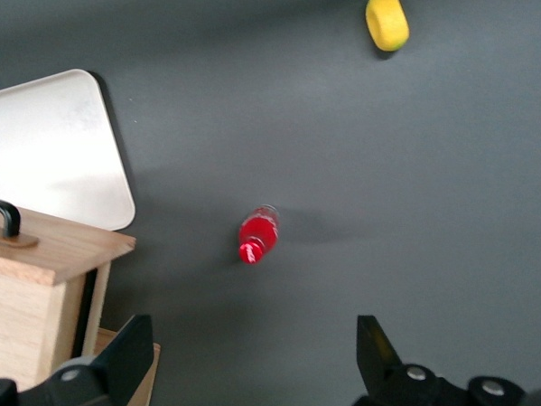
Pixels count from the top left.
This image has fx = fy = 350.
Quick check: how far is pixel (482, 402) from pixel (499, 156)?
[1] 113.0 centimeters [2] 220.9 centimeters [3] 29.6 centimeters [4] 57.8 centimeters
[4] 57.8 centimeters
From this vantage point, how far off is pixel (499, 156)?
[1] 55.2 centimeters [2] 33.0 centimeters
[1] 55.2 centimeters
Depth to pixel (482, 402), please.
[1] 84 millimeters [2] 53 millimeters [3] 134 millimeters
[1] 84 millimeters
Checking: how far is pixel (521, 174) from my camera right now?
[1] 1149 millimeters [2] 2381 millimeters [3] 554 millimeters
[3] 554 millimeters
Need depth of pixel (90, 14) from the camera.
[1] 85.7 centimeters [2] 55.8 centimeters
[2] 55.8 centimeters
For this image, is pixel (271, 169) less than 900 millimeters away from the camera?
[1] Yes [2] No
[1] Yes
